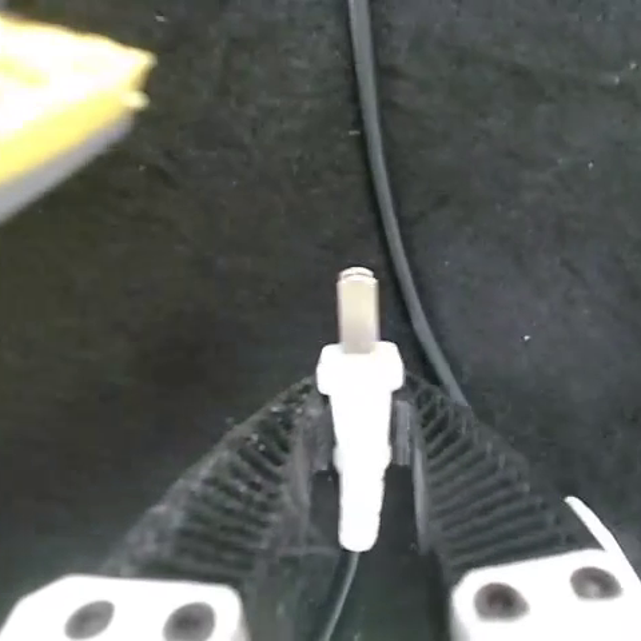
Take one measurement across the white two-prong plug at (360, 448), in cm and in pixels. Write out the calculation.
True size ≈ 5.5 cm
Endpoints: (360, 267), (360, 552)
Size in pixels = 552 − 267 = 285 px
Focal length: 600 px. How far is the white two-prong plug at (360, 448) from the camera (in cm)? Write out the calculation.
Distance = focal length × true size ÷ size in pixels = 600 × 5.5 ÷ 285 = 11.6 cm
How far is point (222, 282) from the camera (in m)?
0.118
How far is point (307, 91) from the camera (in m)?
0.113
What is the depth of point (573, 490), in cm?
13.2
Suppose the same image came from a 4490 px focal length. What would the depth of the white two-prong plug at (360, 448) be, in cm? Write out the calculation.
Distance = focal length × true size ÷ size in pixels = 4490 × 5.5 ÷ 285 = 86.6 cm
